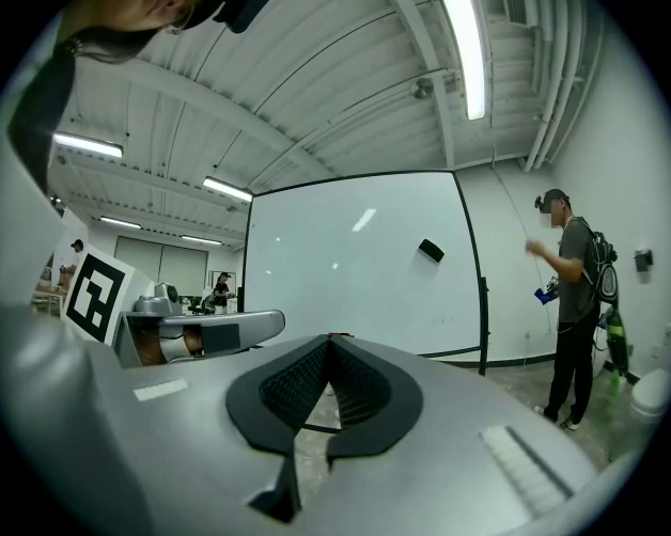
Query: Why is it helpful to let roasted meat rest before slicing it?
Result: Resting helps the meat hold on to its juices when it is cut.
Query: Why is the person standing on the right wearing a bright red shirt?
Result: The person's shirt is not bright red; it is dark grey.
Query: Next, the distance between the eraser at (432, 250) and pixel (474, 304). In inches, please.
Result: 11.5 inches.
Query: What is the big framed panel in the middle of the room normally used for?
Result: Writing and drawing with markers
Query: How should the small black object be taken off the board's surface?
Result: Grip it by its sides and pull gently straight off.
